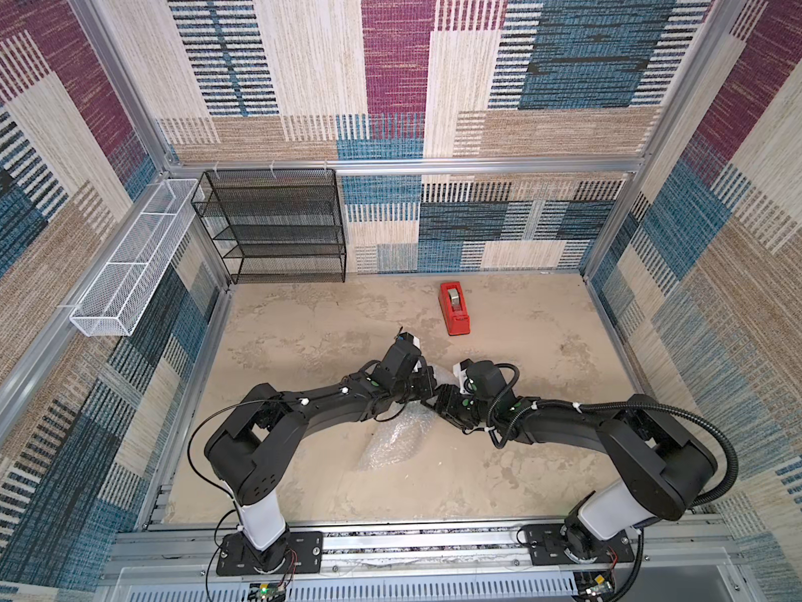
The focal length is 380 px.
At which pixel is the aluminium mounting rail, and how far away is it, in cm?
(490, 554), 75.0 cm
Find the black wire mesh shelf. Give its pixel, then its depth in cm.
(272, 226), 112.1 cm
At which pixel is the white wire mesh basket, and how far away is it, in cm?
(117, 298), 72.2 cm
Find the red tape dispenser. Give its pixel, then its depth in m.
(450, 295), 1.079 m
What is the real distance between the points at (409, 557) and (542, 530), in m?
0.27
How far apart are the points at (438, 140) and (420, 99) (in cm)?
11.2
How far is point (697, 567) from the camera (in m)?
0.76
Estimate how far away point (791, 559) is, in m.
0.65
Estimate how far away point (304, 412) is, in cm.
51.6
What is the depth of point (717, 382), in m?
0.78
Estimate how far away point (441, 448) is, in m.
0.88
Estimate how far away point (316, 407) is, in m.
0.54
